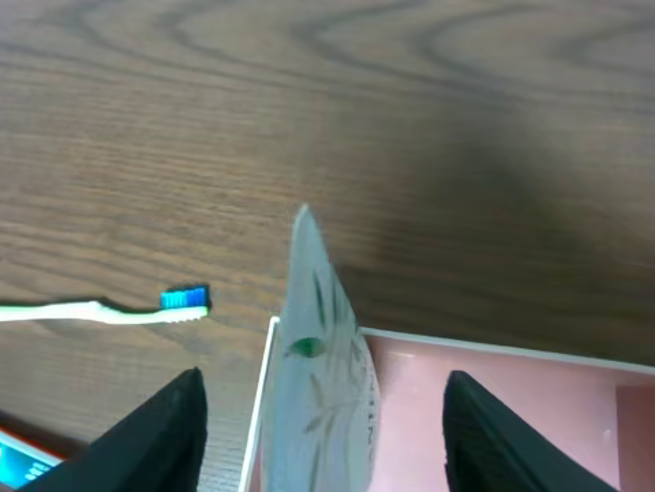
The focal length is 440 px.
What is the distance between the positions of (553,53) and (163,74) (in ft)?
0.958

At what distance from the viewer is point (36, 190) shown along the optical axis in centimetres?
31.0

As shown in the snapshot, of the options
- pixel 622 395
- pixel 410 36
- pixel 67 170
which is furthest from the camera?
pixel 410 36

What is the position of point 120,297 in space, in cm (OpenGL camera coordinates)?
(-13.3, -3.3, -28.4)

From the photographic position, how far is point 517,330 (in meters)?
0.268

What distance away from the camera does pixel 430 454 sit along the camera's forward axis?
0.248 metres

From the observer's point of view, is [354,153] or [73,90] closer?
[354,153]

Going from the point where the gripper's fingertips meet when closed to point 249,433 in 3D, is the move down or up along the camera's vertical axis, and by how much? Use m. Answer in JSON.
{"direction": "down", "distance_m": 0.072}

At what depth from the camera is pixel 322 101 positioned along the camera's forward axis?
1.053 ft

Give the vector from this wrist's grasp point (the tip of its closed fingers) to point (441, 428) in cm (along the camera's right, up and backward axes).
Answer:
(6.6, -6.9, -15.7)

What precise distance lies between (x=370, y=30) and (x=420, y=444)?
0.291 metres

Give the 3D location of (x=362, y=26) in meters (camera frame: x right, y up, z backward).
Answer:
(0.027, 0.169, -0.339)

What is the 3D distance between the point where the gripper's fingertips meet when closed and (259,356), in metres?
0.182

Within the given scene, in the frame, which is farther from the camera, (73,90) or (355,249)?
(73,90)

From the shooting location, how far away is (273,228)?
294 millimetres

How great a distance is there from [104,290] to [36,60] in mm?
203

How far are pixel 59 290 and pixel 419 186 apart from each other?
248mm

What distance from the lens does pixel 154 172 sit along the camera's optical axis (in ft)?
1.019

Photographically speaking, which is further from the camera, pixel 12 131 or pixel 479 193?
pixel 12 131

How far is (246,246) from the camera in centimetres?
29.1

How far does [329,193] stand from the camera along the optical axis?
0.982 feet

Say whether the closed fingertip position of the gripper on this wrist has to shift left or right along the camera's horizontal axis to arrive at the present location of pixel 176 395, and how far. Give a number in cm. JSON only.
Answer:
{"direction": "left", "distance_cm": 2.6}

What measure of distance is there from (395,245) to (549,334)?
107 millimetres

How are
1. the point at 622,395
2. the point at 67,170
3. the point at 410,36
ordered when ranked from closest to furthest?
the point at 622,395 → the point at 67,170 → the point at 410,36

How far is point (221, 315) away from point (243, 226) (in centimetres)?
6.0

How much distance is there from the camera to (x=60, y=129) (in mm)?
325

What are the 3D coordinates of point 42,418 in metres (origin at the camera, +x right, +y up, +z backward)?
(-0.171, -0.104, -0.264)
